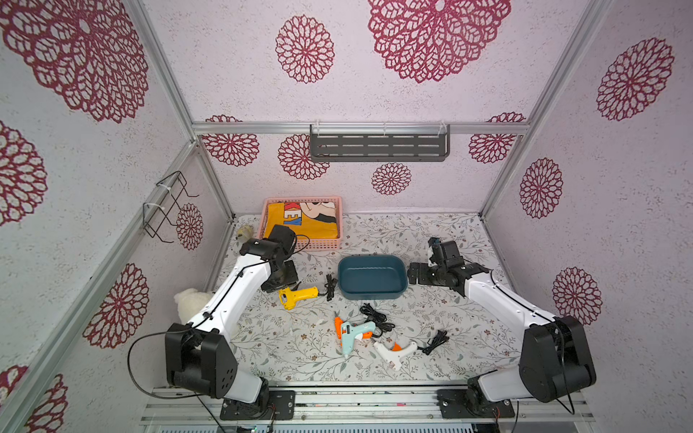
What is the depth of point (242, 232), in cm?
109.8
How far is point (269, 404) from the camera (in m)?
0.75
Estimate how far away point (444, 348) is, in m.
0.86
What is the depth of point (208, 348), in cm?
41.0
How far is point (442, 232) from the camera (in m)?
1.19
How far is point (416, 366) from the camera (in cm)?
82.6
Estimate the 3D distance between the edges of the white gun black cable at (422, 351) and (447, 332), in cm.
10.6
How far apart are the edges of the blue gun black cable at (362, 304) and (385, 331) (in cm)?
11.6
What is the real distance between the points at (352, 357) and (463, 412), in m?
0.34
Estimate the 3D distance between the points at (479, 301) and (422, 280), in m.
0.23
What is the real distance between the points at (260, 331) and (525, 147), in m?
1.15
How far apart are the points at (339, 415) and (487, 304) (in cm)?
50.6
